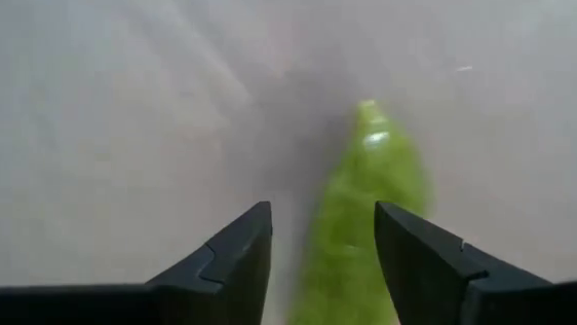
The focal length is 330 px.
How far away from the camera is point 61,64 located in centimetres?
16.8

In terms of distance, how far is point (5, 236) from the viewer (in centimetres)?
18.7

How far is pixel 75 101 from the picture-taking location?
0.561ft

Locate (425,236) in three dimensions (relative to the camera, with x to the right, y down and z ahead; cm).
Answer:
(3.2, 1.7, 7.7)

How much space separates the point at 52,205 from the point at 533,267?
0.260 metres

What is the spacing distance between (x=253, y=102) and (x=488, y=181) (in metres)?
0.125

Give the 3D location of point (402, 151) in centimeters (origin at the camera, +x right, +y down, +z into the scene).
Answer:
(5.6, -0.5, 16.2)

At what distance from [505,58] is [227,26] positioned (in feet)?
0.439

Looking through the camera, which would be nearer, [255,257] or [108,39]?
[255,257]

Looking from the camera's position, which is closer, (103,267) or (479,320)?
(479,320)

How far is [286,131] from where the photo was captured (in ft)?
0.549

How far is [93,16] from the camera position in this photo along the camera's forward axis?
162mm

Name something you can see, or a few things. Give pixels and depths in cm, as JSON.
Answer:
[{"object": "cucumber", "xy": [358, 224], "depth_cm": 16.1}]

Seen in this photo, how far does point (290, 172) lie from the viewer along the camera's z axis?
17.1 centimetres

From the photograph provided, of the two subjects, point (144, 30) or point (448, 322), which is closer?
point (448, 322)

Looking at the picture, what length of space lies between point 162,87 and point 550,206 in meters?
0.206

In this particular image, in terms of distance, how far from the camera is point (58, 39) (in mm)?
166

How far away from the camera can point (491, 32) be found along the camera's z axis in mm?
153
